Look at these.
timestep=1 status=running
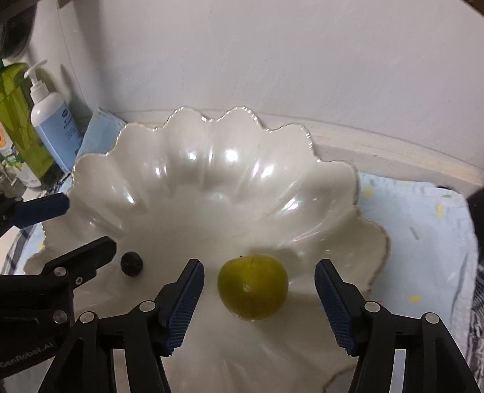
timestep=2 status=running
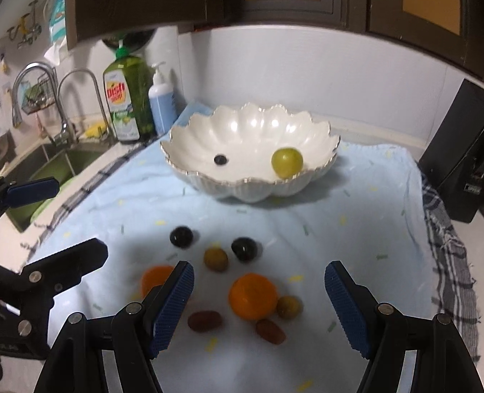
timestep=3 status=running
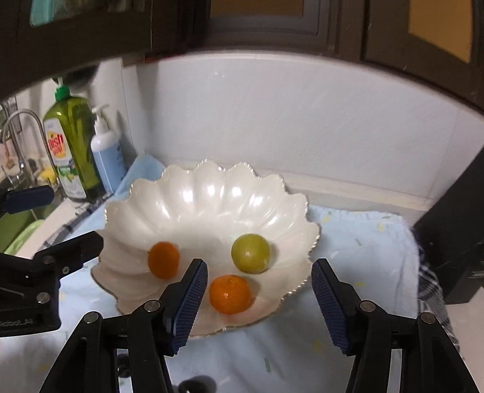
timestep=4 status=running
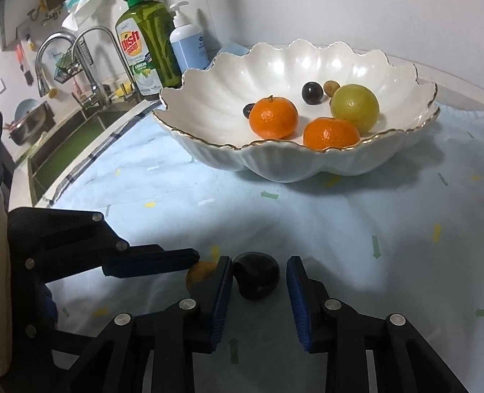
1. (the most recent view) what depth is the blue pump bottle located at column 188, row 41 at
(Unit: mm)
321 mm.
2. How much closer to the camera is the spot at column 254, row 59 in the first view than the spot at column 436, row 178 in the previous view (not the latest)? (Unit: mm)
104 mm.
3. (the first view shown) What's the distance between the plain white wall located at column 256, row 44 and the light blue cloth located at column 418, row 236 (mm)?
247 mm.
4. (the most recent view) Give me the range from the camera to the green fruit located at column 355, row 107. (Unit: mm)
164 mm.
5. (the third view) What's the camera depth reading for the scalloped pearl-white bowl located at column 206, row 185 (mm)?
366 mm.
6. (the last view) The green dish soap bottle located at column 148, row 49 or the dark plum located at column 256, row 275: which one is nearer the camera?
The dark plum.
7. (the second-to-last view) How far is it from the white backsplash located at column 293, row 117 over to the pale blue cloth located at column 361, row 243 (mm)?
215 mm.
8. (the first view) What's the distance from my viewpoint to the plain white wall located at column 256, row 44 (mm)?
165 mm.
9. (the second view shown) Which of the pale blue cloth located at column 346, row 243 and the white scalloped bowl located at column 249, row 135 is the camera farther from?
The white scalloped bowl.
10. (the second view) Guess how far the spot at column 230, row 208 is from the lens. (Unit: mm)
303 mm.
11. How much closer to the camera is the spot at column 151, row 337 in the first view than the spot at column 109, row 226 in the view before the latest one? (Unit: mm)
200 mm.
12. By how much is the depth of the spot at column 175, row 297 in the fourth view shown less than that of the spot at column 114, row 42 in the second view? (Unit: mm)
266 mm.
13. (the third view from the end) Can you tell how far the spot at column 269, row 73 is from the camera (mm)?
409 mm.
